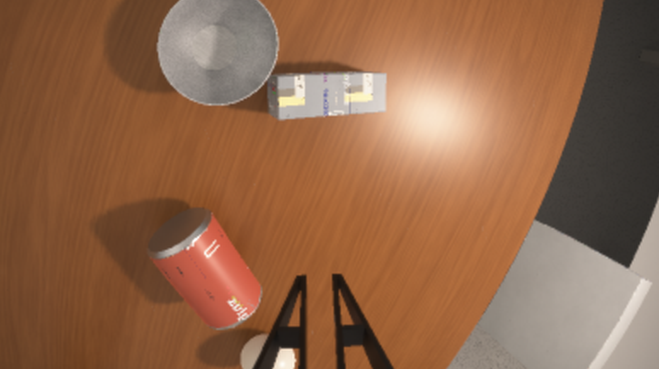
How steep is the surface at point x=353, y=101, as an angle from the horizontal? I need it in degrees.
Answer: 0
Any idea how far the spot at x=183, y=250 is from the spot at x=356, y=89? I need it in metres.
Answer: 0.215
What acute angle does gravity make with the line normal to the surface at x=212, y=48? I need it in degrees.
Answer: 0
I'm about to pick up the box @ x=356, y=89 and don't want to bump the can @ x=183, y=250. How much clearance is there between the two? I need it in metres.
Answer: 0.107
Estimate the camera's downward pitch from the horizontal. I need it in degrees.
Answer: 60
